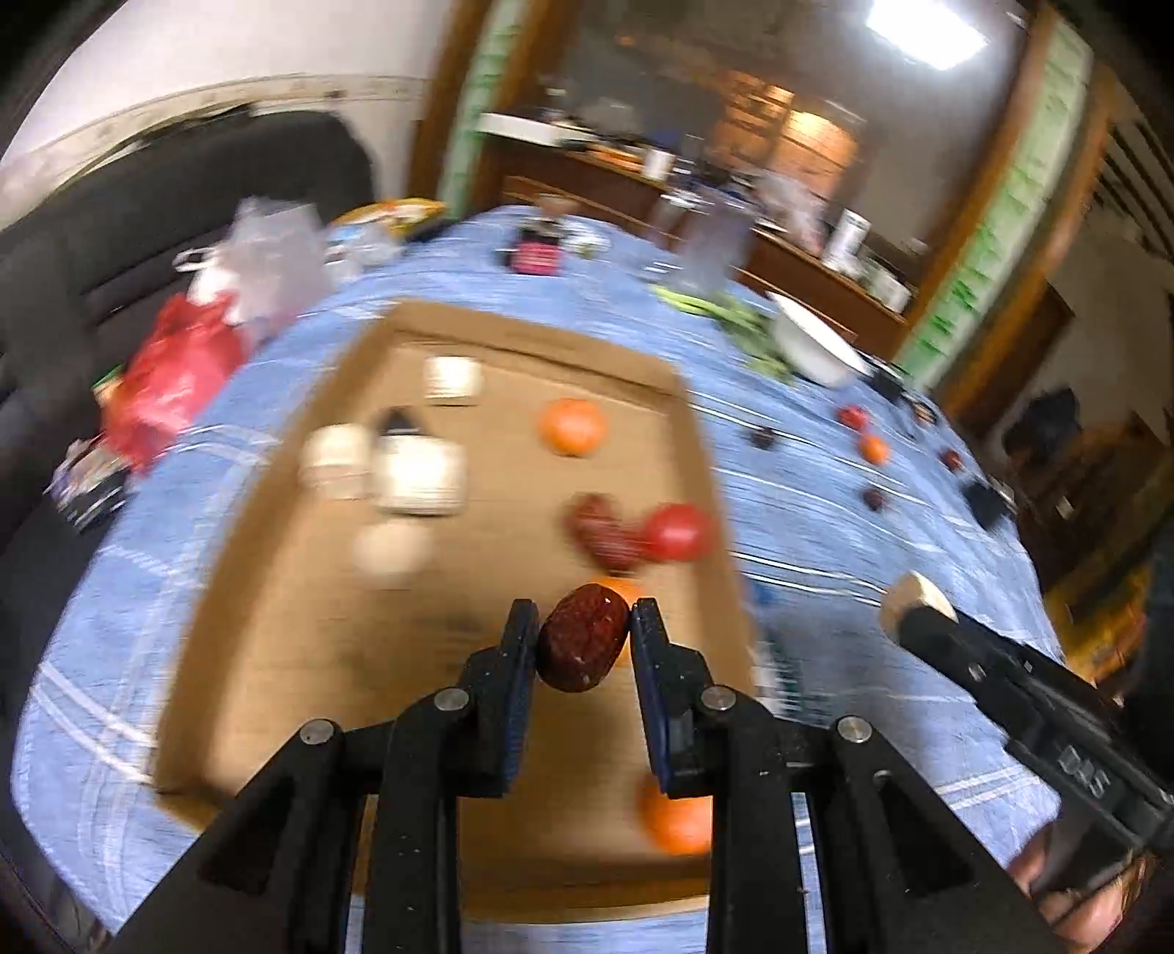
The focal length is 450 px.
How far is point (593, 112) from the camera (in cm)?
96.5
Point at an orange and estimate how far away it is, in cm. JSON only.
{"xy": [573, 426], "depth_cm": 24.2}
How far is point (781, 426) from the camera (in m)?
0.371
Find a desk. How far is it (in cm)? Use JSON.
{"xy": [844, 514], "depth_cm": 32.0}
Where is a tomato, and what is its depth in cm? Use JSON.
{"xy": [679, 533], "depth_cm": 21.3}
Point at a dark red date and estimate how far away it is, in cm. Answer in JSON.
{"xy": [584, 646], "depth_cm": 11.2}
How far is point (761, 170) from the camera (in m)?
0.854
